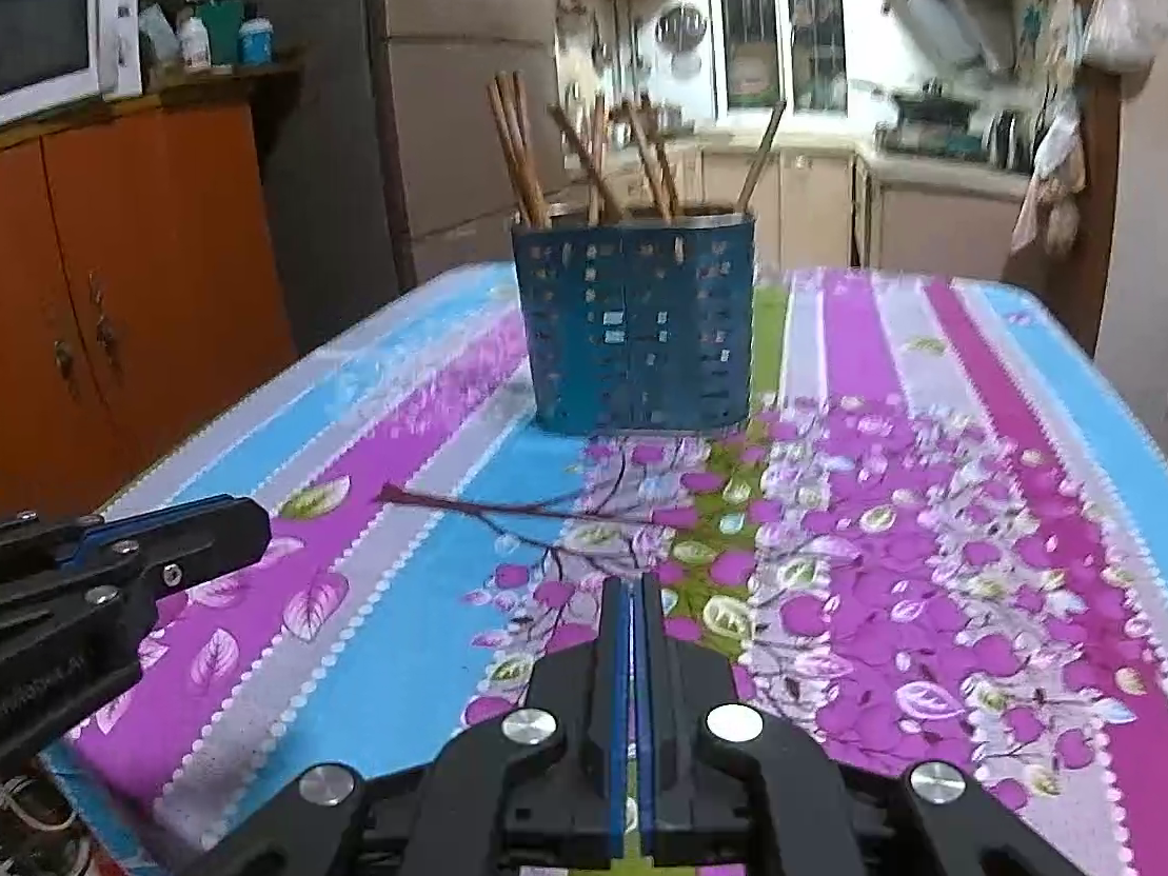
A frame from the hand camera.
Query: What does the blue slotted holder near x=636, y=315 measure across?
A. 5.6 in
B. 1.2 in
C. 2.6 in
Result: A.
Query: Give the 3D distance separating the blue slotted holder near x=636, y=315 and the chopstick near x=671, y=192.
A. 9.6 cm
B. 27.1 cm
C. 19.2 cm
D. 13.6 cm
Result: A.
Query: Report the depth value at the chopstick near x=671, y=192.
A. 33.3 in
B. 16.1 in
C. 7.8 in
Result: B.
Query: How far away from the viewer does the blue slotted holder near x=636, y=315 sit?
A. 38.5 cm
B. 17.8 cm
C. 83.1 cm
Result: A.
